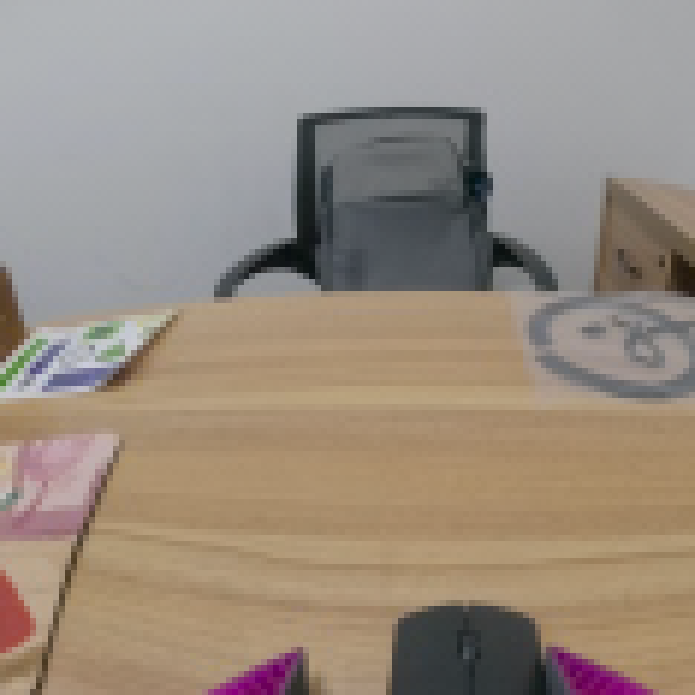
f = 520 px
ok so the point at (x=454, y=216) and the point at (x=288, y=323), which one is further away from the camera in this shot the point at (x=454, y=216)
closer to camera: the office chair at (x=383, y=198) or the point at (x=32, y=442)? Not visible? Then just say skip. the point at (x=32, y=442)
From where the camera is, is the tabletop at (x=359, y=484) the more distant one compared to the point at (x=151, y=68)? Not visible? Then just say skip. no
